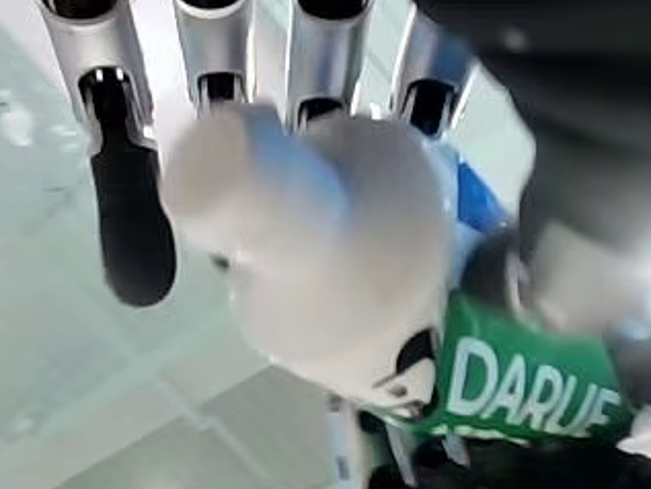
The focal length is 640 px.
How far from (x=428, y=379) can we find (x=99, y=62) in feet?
0.32

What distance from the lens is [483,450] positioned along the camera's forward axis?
0.775ft

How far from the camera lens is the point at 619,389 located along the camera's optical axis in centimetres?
23.5

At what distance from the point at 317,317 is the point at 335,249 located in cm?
1.4

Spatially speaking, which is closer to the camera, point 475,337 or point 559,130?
point 559,130

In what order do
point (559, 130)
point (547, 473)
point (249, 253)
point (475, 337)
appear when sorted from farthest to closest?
point (547, 473), point (475, 337), point (249, 253), point (559, 130)

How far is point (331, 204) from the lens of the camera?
11.6cm

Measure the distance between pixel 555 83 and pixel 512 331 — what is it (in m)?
0.10

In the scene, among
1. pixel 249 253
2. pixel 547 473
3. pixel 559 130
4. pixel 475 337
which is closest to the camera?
pixel 559 130

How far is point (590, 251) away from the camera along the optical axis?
0.11 meters

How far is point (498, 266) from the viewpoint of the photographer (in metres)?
0.15

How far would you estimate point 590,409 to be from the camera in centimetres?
20.9

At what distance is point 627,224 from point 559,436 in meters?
0.13

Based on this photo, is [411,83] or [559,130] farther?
[411,83]

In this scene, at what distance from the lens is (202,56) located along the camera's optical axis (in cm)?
15.4

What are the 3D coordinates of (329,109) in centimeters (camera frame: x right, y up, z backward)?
(0.1, 3.2, -15.2)

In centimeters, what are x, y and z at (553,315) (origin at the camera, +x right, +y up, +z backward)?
(4.4, -1.4, -12.9)

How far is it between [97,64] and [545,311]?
102 millimetres

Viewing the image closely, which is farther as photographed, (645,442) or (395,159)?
(645,442)

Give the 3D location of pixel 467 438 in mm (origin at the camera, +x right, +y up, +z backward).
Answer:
(45, -62, -213)

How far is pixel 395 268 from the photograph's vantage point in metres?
0.12

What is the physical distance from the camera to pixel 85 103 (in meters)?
0.14
